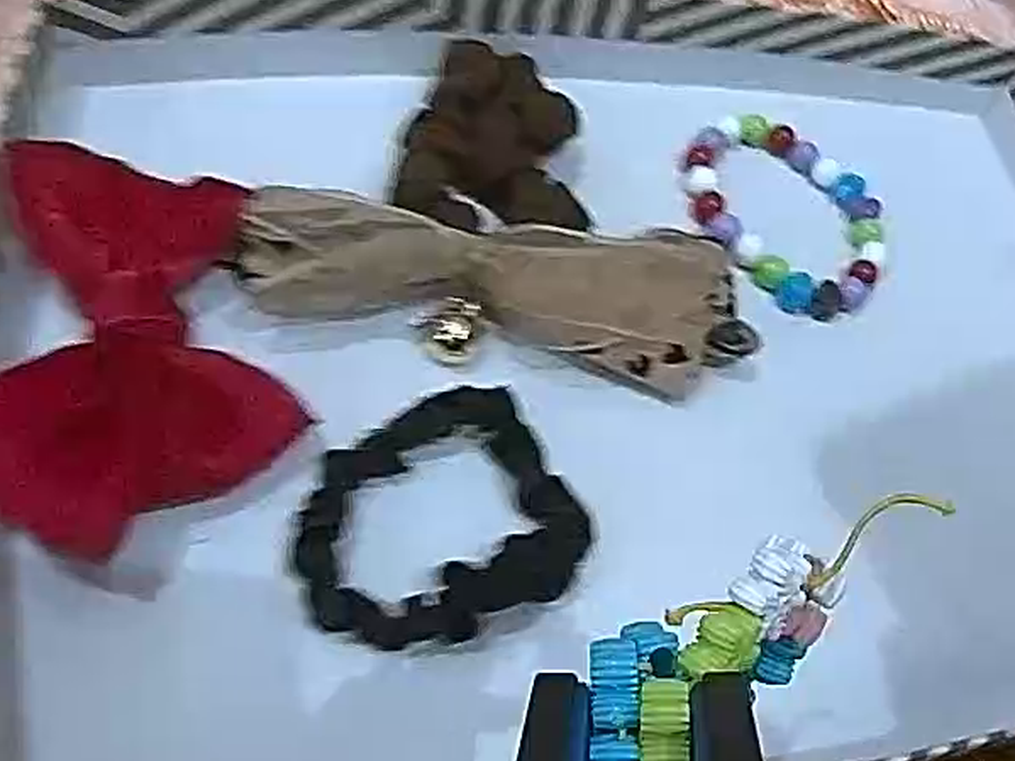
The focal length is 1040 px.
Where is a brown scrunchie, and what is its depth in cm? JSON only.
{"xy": [485, 141], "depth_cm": 27.1}
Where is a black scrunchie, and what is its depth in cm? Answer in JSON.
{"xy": [443, 539], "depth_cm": 23.6}
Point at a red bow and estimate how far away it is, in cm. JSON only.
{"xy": [121, 387], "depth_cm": 20.7}
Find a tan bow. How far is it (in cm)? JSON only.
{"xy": [510, 294], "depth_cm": 24.9}
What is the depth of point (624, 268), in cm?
25.4
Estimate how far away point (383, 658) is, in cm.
22.0
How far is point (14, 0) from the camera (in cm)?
25.8
